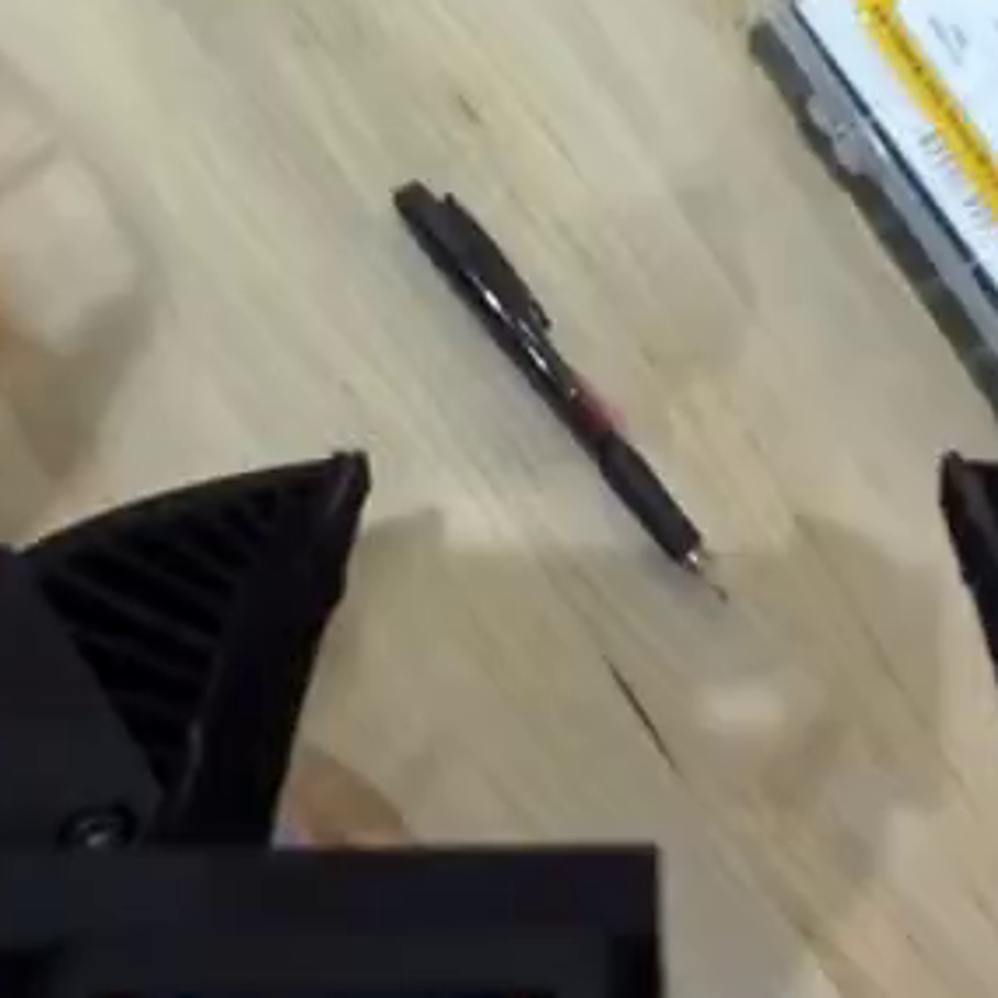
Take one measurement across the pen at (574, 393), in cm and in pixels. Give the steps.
Real span ~ 13.3 cm
Edges: (411, 184), (706, 562)
Apparent span = sqrt((706 - 411)**2 + (562 - 184)**2) = 479 px
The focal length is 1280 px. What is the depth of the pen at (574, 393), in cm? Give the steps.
Distance from the camera = focal length * real span / apparent span = 1280 * 13.3 / 479 = 35.5 cm
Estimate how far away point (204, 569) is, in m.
0.150
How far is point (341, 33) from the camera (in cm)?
36.7
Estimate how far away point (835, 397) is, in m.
0.376
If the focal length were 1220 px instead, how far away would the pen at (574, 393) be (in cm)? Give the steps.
Distance from the camera = focal length * real span / apparent span = 1220 * 13.3 / 479 = 33.9 cm
